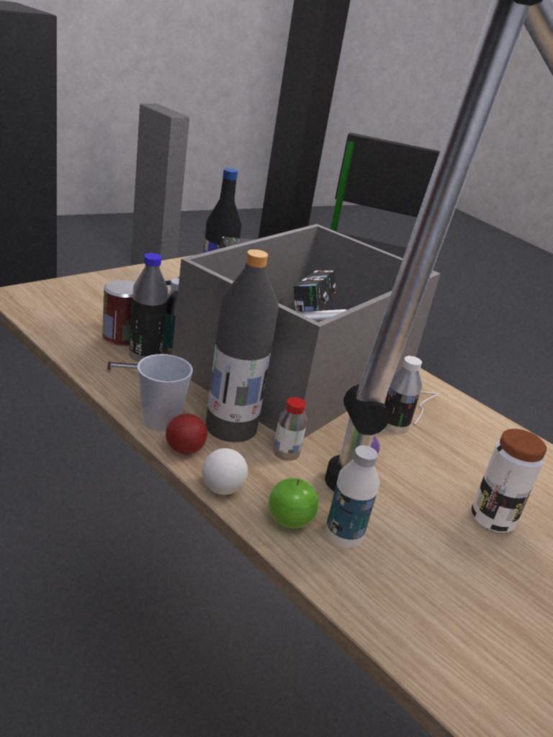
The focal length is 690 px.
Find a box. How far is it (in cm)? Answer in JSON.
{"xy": [315, 291], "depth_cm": 120.3}
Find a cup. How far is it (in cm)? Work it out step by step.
Location: (162, 394)
Edges: (165, 354), (165, 431)
Size in pixels = 431 - 354 = 77 px
True size: about 12.6 cm
Depth = focal length * true size / size in pixels = 690 * 12.6 / 77 = 112.9 cm
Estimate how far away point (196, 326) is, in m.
1.221
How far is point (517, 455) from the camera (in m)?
0.970
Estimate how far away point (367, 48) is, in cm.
431.9
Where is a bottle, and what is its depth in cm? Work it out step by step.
Location: (403, 396)
Edges: (391, 431), (414, 357)
Size in pixels = sqrt((414 - 391)^2 + (431 - 357)^2) = 77 px
True size: about 14.1 cm
Depth = focal length * true size / size in pixels = 690 * 14.1 / 77 = 126.4 cm
